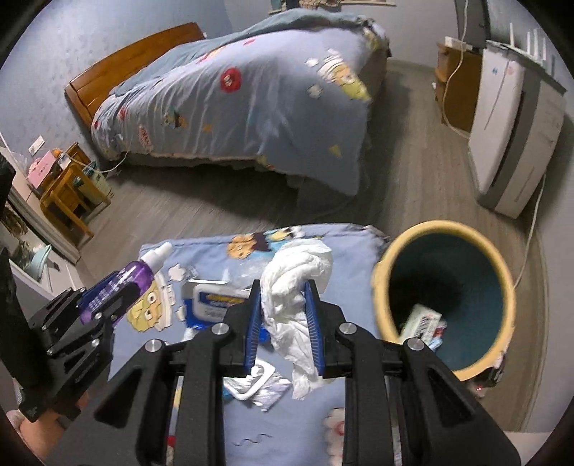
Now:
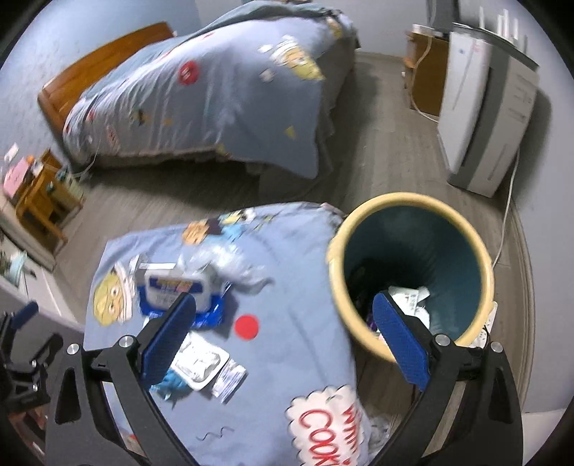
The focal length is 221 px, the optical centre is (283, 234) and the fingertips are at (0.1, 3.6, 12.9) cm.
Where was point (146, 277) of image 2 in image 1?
[195, 291]
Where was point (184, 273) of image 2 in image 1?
[236, 290]
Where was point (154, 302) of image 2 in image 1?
[202, 315]
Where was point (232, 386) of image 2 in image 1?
[275, 397]
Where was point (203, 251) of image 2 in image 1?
[252, 267]
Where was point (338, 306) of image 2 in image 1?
[380, 327]
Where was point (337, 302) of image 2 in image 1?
[380, 324]
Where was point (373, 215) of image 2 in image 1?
[415, 241]
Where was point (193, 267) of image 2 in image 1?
[244, 284]
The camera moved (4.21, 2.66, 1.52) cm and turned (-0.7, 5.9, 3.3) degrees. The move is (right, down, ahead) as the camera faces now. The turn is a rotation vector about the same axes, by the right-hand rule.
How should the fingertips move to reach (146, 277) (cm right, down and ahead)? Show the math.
Same point in image 1: (195, 291)
Lens distortion: too large to triangulate
Estimated depth ≈ 26.0 cm
Right of the camera ≈ -19.1 cm
Down from the camera ≈ 5.9 cm
Offset = (right, down, depth) − fingertips = (-19.1, 5.9, 26.0) − (0.1, 3.6, 12.9) = (-19.2, 2.3, 13.1) cm
If I closed now, would that point be between the fingertips? no
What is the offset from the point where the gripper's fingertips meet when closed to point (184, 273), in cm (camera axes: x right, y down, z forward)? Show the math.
Same point in image 1: (236, 290)
Lens distortion: too large to triangulate
Estimated depth ≈ 27.2 cm
Right of the camera ≈ -13.3 cm
Down from the camera ≈ 5.2 cm
Offset = (right, down, depth) − fingertips = (-13.3, 5.2, 27.2) − (0.1, 3.6, 12.9) = (-13.4, 1.6, 14.3) cm
If I closed now, would that point be between the fingertips? no
